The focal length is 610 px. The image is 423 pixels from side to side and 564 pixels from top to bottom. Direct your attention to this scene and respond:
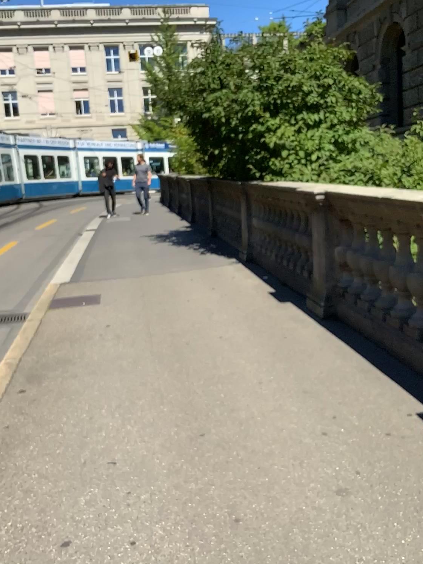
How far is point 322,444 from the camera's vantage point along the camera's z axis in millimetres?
2886

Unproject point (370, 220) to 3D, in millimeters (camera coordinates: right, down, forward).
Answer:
(1056, -406, 4075)

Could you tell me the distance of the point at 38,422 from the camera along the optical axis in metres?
3.38

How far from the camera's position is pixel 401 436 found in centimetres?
289

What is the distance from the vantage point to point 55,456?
9.82 ft

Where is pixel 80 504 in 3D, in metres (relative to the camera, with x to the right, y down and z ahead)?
(-0.55, 0.93, 2.55)

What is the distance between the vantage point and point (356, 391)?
3.45 meters

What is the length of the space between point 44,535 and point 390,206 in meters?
2.67

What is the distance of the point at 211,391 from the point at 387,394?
101 centimetres

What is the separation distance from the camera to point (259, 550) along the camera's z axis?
2.17 meters

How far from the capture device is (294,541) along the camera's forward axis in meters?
2.20

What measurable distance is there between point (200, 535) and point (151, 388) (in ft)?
5.10

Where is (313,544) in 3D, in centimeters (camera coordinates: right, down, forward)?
(36, 93, 217)

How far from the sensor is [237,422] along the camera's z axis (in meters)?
3.21

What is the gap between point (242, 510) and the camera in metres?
2.42

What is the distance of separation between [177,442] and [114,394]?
2.61 feet
